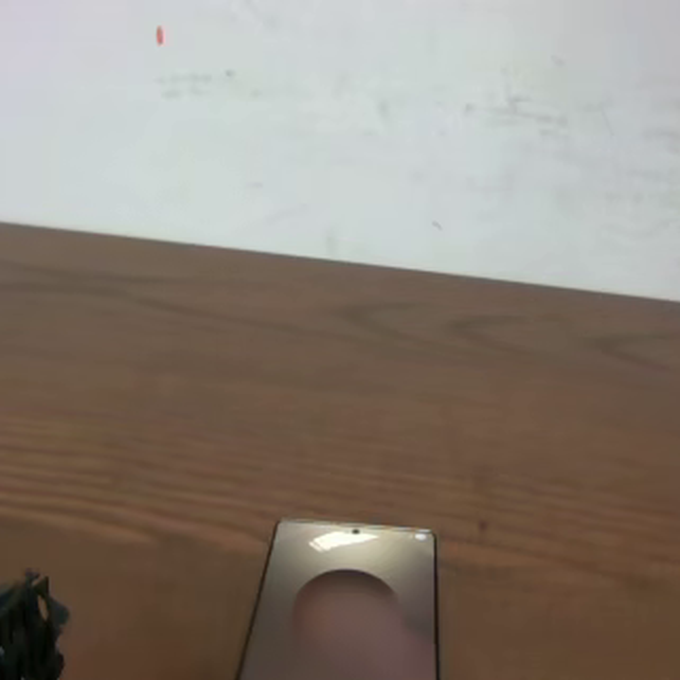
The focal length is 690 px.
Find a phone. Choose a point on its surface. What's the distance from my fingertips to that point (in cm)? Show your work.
Where the fingertips would meet: pixel (396, 625), depth ~ 9.5 cm
Phone: pixel (340, 668), depth ~ 27.0 cm
Ahead = object depth - fingertip depth = 27.0 - 9.5 = 17.5 cm
Right of the fingertips ~ -2.4 cm
Down from the fingertips ~ 7.9 cm
Straight-line distance = sqrt(ahead**2 + right**2 + down**2) = sqrt(17.5**2 + (-2.4)**2 + 7.9**2) = 19.3 cm
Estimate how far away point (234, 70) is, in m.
0.529
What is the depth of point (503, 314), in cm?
55.6
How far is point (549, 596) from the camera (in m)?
0.315
